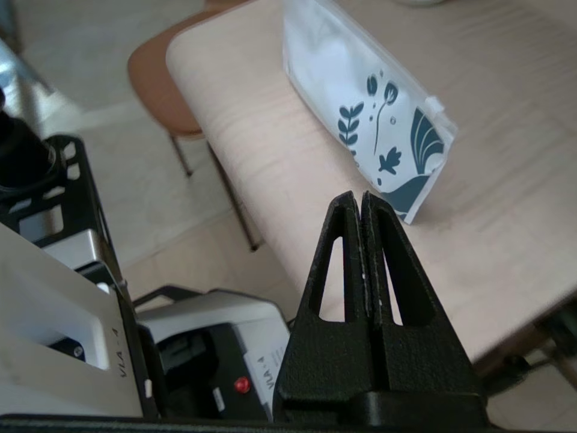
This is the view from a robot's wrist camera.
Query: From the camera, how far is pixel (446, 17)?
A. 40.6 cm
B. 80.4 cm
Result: A
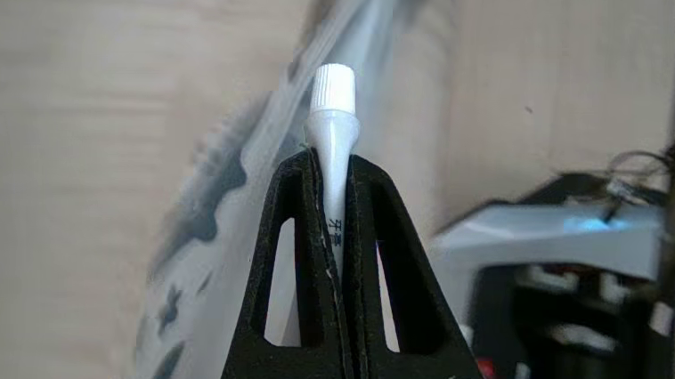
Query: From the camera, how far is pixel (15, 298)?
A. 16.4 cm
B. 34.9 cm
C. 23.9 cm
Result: C
